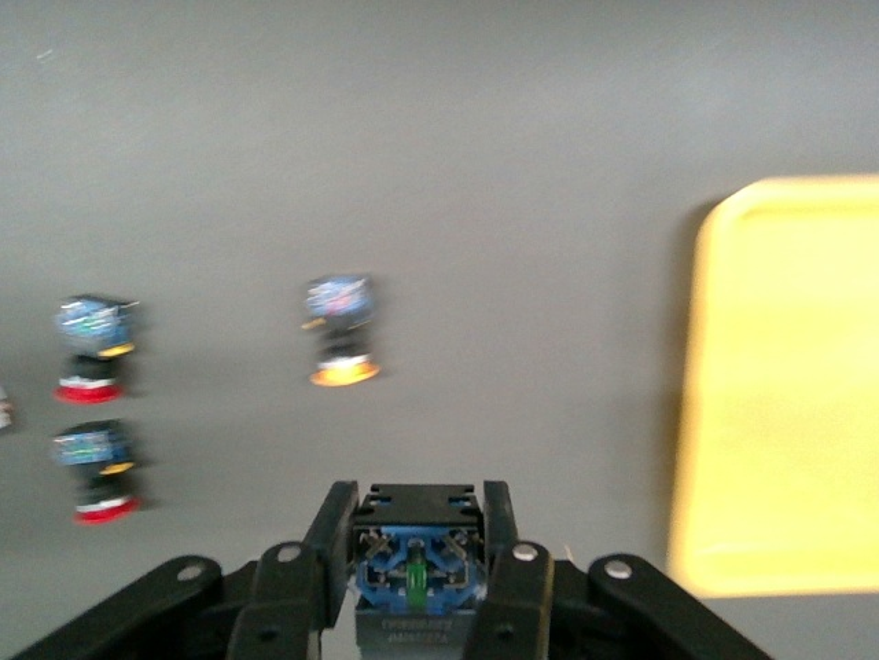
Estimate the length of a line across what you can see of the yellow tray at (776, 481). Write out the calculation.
True span: about 33.7 cm
Edges: (773, 180), (773, 593)
Span in pixels = 593 - 180 = 413 px
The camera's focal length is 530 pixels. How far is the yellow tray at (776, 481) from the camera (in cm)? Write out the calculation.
Depth = focal length * true span / span in pixels = 530 * 33.7 / 413 = 43.2 cm
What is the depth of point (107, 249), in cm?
39.0
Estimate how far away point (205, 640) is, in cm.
10.4
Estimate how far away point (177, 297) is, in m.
0.399
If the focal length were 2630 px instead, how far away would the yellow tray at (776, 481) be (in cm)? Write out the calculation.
Depth = focal length * true span / span in pixels = 2630 * 33.7 / 413 = 214.6 cm
